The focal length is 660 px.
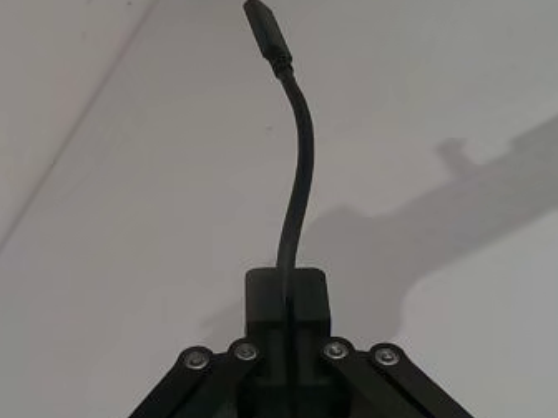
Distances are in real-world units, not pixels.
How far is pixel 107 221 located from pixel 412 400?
0.45 meters

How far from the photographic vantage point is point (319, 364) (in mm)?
154

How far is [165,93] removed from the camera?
67.2cm

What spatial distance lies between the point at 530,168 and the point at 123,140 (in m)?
0.41

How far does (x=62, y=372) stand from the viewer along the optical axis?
1.432 ft

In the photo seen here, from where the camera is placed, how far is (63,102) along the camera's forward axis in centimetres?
78.0

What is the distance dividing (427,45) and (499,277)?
0.23 meters

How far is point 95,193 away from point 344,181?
265mm

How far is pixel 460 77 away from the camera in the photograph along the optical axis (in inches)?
17.75

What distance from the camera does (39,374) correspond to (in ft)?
1.47

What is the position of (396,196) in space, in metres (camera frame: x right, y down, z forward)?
(0.071, -0.007, 0.398)

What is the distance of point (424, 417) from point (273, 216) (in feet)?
1.02

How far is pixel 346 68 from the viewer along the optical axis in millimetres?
529

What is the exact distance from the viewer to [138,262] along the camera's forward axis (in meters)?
0.48

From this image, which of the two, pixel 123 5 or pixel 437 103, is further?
pixel 123 5

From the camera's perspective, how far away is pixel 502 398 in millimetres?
276

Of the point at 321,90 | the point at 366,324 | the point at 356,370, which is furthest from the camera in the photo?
the point at 321,90

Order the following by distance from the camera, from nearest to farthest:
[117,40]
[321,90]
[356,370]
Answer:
1. [356,370]
2. [321,90]
3. [117,40]

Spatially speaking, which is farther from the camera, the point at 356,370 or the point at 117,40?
the point at 117,40

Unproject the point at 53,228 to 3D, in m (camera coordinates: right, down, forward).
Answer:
(-0.204, 0.017, 0.587)

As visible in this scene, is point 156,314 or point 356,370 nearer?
point 356,370

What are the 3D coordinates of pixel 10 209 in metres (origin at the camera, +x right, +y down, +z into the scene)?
(-0.276, 0.001, 0.666)

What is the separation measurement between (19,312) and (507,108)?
1.293 feet
